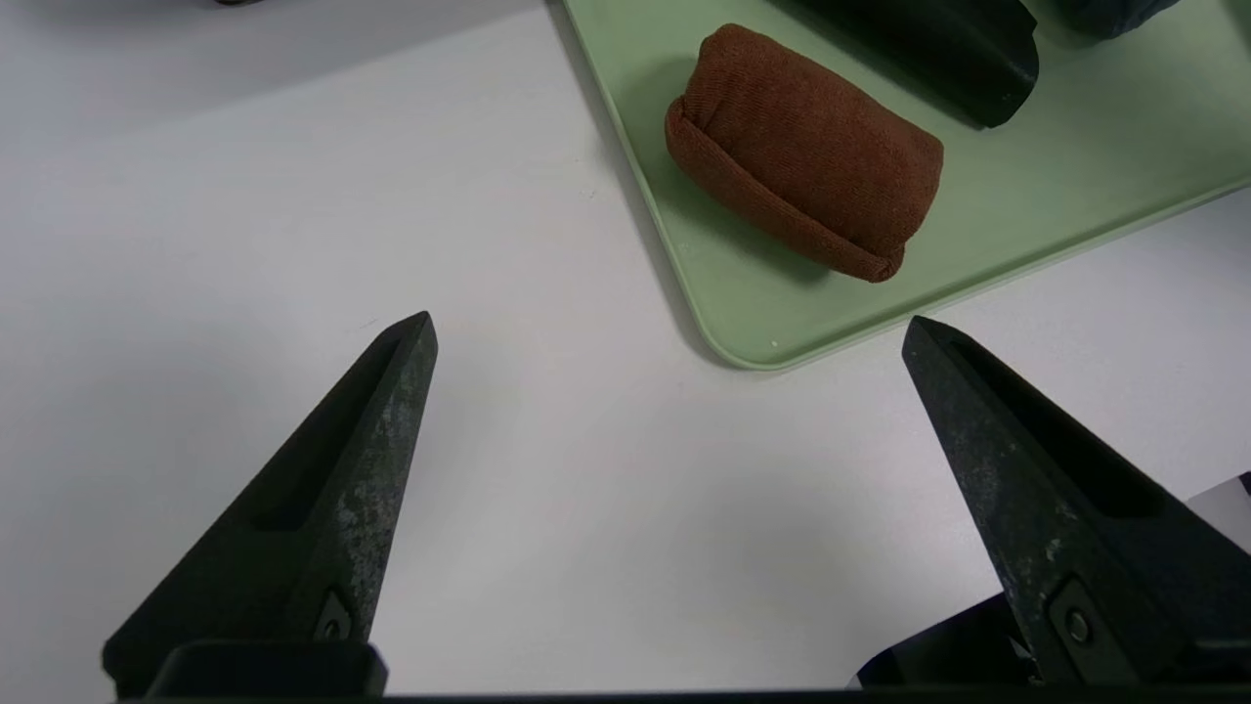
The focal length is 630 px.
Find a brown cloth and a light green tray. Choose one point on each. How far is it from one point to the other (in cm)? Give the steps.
Brown cloth: at (809, 159), depth ~ 26.3 cm
Light green tray: at (1122, 145), depth ~ 34.3 cm
Offset across the image ~ 19.9 cm
Depth offset = 34.3 - 26.3 = 8.0 cm
Straight-line distance = sqrt(offset across the image**2 + depth offset**2) = sqrt(19.9**2 + 8.0**2) = 21.4 cm
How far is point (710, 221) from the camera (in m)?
0.32
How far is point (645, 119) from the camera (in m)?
0.32
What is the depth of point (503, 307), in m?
0.30
